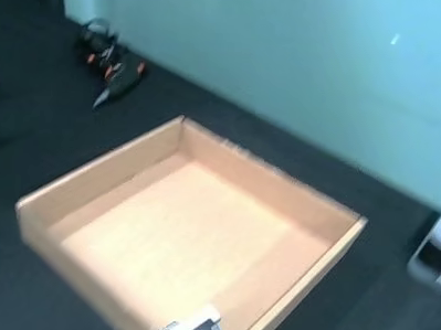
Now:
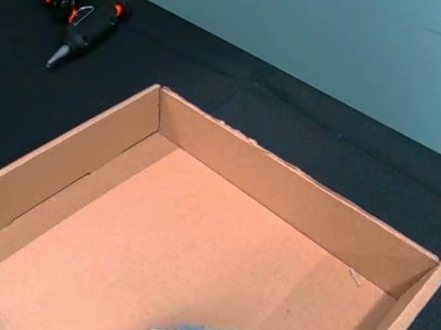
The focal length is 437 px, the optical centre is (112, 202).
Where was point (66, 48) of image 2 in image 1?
[106, 93]
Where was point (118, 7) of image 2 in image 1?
[141, 66]
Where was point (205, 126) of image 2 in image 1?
[213, 145]
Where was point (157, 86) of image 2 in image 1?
[182, 117]
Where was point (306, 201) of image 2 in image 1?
[280, 189]
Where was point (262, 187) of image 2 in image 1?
[252, 183]
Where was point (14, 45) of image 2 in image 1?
[65, 91]
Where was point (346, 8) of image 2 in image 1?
[302, 74]
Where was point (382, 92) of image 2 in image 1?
[333, 137]
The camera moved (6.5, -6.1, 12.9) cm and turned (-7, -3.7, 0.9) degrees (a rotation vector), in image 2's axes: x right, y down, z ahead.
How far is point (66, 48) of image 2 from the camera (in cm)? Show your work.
Match in image 1: (106, 93)
Lens distortion: small
Corrected for the turn = (106, 93) rotated by (7, 3.7, -0.9) degrees = (132, 34)
Shift in x = 132 − 66 = 66 px
Pixels from centre = 132 − 112 = 20 px
Depth = (focal length × move right − pixels from centre × move ahead) / shift = (437 × 6.5 − 20 × 12.9) / 66 = (2840.5 − 258) / 66 = 2582.5 / 66 = 39.1 cm
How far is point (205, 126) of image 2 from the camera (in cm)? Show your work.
Match in image 1: (213, 145)
Lens distortion: small
Corrected for the turn = (213, 145) rotated by (7, 3.7, -0.9) degrees = (245, 86)
Shift in x = 245 − 205 = 40 px
Pixels from centre = 245 − 112 = 133 px
Depth = (focal length × move right − pixels from centre × move ahead) / shift = (437 × 6.5 − 133 × 12.9) / 40 = (2840.5 − 1715.7) / 40 = 1124.8 / 40 = 28.1 cm
